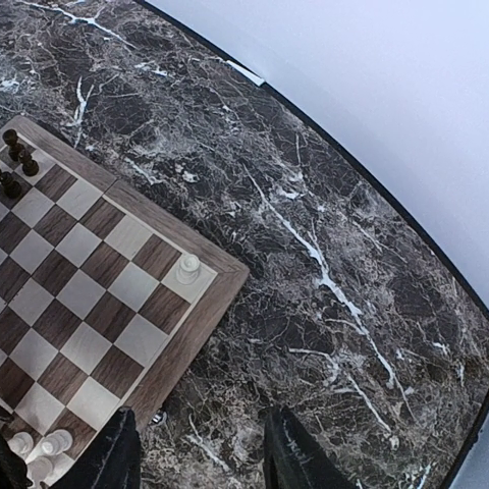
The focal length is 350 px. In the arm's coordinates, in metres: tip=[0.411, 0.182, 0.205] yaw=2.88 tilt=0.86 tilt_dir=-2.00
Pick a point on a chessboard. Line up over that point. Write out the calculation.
Chessboard: at (69, 308)
Where the gripper would land: (163, 398)
Offset right in the image ≈ -0.075 m
Offset up in the image ≈ 0.065 m
Image right, in the arm's axes = (cos(yaw), sin(yaw)) = (cos(2.88), sin(2.88)) = (-0.966, 0.259)
Image up, in the arm's axes = (-sin(yaw), cos(yaw)) = (-0.259, -0.966)
Move = offset right × image right + offset up × image up = -0.075 × (-0.966, 0.259) + 0.065 × (-0.259, -0.966) = (0.056, -0.082) m
Target = tip + move = (0.411, 0.182) + (0.056, -0.082) = (0.467, 0.100) m
Length of the move = √(0.056² + (-0.082)²) = 0.099 m
Lined up already (within 0.02 m)? 0.099 ≥ 0.02, so no
